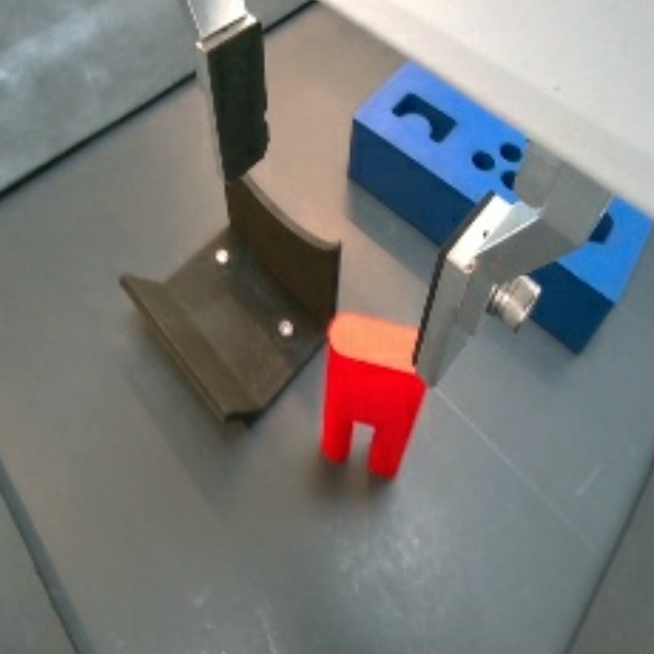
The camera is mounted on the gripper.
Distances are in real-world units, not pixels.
Calculate the distance from point (572, 481) to point (89, 652). Roughly is fine.
About 308 mm.

How far is point (572, 481) from where the picture was taken? Roughly is fine.
About 299 mm.

distance from camera to point (137, 152)? Roughly is fine.
About 426 mm.

Does point (208, 413) lie farther from the camera than point (89, 652)? Reply YES or NO.
YES.

distance camera point (584, 581)
Roughly is fine.
About 272 mm.

